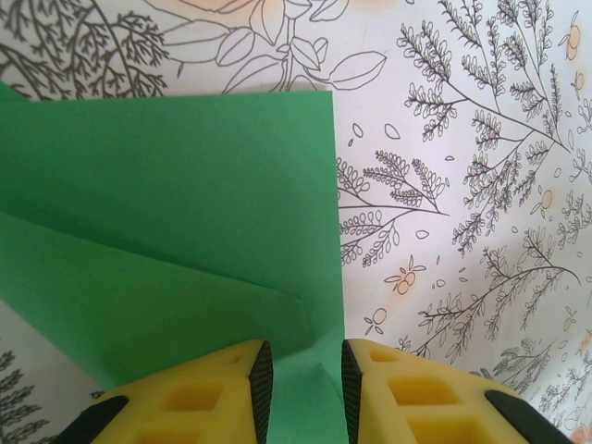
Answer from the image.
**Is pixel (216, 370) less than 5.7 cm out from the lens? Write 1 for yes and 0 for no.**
0

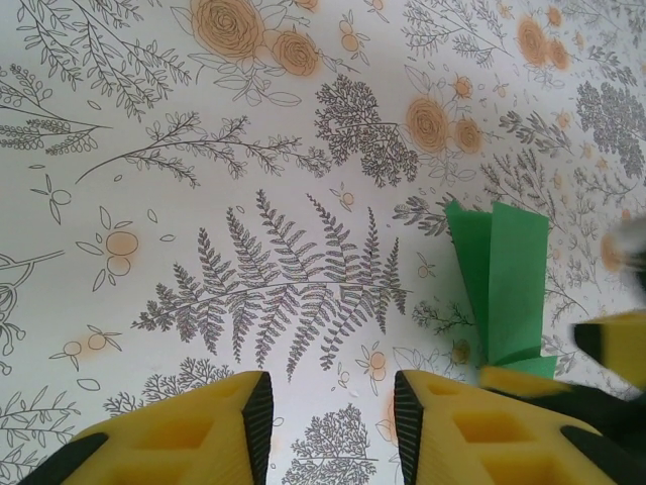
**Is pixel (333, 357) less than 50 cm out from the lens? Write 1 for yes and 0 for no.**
1

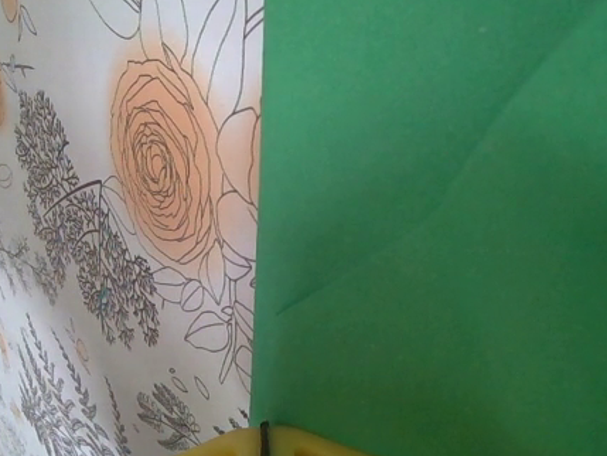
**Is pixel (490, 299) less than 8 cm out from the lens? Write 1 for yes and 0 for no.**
1

